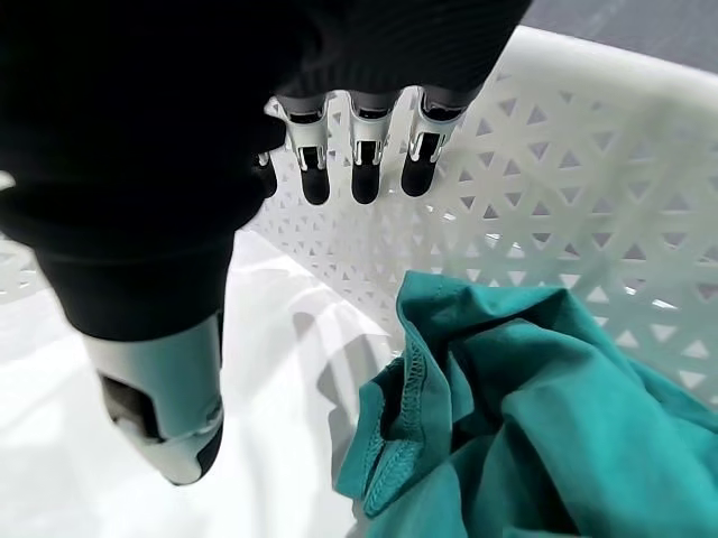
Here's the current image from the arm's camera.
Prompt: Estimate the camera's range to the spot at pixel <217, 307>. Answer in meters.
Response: Somewhere near 0.064 meters.

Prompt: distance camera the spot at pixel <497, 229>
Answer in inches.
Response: 5.7 inches, roughly.

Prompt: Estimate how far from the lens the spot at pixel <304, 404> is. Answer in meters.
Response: Estimated at 0.203 meters.

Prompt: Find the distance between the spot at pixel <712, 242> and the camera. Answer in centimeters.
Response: Depth: 9.6 centimeters.

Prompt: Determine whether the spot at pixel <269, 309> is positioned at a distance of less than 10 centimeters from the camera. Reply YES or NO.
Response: NO

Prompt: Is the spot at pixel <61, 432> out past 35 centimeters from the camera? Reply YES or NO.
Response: NO

